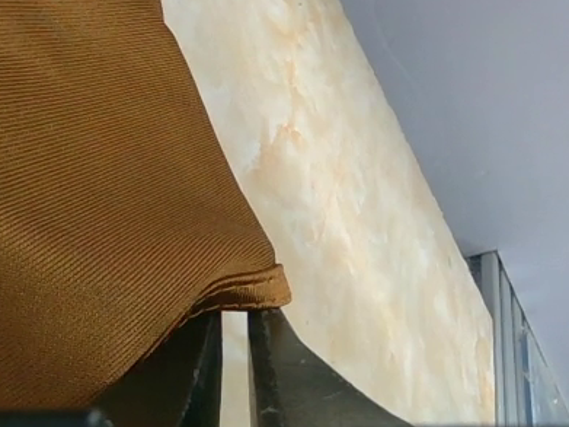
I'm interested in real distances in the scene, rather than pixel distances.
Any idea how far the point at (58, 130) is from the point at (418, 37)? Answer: Estimated: 32.7 centimeters.
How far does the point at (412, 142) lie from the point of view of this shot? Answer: Somewhere near 44.9 centimeters.
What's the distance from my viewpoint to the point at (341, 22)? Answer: It's 32.0 centimeters away.
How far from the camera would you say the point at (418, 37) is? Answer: Somewhere near 39.8 centimeters.
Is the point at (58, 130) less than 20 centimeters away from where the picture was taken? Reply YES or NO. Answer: YES
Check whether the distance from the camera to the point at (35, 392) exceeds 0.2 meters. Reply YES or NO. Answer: NO
